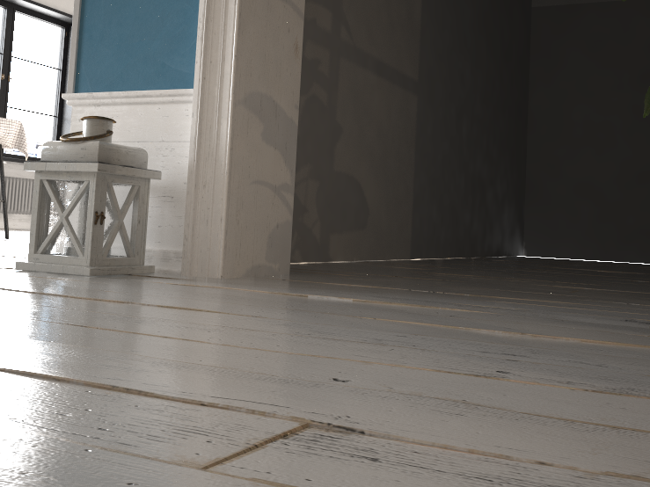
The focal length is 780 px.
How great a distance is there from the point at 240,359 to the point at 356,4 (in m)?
3.51

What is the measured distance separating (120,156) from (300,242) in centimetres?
152

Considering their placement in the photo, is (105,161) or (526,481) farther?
(105,161)

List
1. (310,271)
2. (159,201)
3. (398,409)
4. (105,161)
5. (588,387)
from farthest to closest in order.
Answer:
(310,271) > (159,201) > (105,161) > (588,387) > (398,409)

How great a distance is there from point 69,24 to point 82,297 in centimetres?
895

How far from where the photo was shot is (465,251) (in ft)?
20.3

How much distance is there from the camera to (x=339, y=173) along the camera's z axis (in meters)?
4.09

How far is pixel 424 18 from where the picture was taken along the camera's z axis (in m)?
5.11

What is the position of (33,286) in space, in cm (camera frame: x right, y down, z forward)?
(-66, 9, 181)

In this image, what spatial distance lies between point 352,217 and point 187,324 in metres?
3.01

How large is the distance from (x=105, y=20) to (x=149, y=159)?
541 millimetres

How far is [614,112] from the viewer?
24.8ft

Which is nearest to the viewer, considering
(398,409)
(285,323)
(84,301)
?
(398,409)

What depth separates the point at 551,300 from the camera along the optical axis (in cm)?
217

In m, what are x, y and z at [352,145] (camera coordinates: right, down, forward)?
(0.15, -0.53, 4.22)

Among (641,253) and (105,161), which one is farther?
(641,253)

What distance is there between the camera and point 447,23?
18.2ft

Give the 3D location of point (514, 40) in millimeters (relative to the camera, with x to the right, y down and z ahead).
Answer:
(1846, -1965, 7358)

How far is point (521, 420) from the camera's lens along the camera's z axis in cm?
72

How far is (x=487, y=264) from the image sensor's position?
4992mm

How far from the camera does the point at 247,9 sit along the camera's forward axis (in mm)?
2448

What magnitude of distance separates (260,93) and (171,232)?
1.77ft
